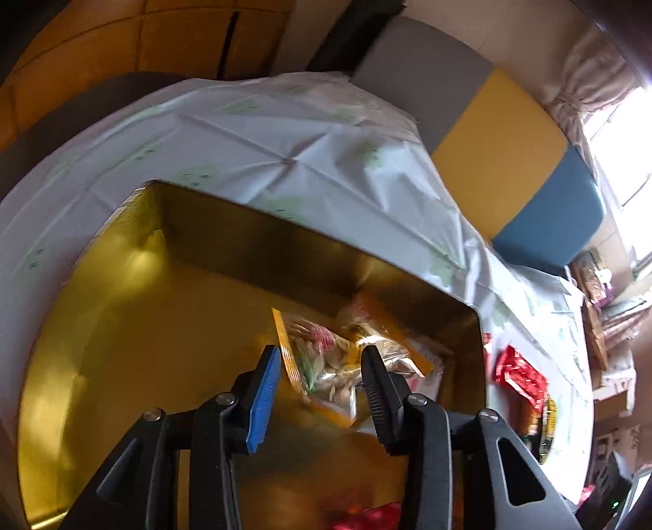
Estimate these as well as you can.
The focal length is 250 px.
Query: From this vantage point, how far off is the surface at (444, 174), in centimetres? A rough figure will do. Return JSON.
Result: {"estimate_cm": 71}
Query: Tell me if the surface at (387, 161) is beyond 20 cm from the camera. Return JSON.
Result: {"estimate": true}
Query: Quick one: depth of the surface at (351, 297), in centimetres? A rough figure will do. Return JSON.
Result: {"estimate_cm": 19}
